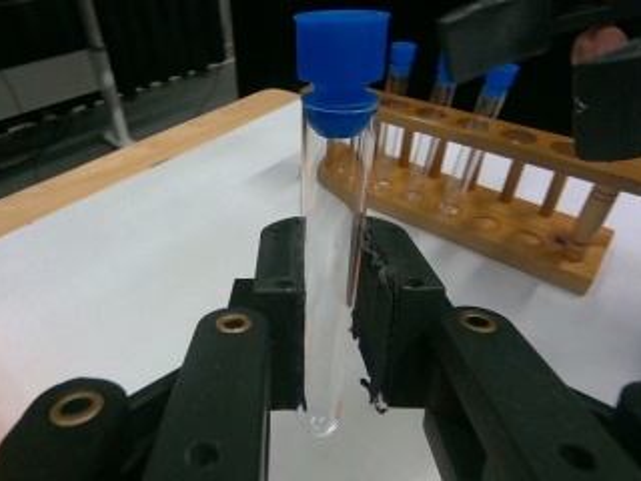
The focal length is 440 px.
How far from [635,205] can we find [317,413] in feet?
1.287

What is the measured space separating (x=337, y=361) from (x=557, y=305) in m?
0.247

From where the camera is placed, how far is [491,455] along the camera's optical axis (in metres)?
0.055

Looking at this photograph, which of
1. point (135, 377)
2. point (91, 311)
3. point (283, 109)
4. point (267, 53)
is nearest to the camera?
point (135, 377)

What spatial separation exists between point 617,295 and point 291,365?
0.294m

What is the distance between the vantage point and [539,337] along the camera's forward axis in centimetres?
27.0

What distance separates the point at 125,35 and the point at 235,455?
7.797 ft

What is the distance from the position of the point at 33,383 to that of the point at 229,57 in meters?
2.652

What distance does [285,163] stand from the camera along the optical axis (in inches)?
16.79

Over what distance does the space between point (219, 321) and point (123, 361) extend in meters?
0.205

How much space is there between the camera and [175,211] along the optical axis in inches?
14.19

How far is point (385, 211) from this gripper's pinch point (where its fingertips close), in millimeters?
256

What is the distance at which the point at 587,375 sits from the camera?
0.822ft

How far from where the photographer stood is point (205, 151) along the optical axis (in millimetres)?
443

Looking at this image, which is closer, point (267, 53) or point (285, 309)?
point (285, 309)

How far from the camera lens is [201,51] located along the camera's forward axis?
2.391 metres

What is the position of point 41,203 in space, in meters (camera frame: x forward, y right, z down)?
(0.398, -0.269, -0.036)

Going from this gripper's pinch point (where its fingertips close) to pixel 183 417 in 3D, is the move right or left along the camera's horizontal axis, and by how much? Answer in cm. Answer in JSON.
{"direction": "left", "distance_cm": 1.8}

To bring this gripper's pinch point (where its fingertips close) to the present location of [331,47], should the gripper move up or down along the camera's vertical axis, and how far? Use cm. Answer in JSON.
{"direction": "up", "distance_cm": 3.4}

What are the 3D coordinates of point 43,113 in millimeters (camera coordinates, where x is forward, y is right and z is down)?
(1859, -1249, -573)

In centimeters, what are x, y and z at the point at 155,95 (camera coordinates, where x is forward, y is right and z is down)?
(223.5, -87.5, -76.8)

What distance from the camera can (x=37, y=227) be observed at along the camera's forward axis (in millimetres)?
338

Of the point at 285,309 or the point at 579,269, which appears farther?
the point at 579,269

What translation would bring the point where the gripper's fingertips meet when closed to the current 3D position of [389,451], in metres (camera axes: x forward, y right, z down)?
(0.098, 0.032, 0.094)

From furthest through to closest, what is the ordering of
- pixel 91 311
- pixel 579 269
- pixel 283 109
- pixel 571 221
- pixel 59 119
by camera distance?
1. pixel 59 119
2. pixel 283 109
3. pixel 571 221
4. pixel 579 269
5. pixel 91 311

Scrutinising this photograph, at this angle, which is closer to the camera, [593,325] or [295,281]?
[295,281]

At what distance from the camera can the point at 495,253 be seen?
0.320m
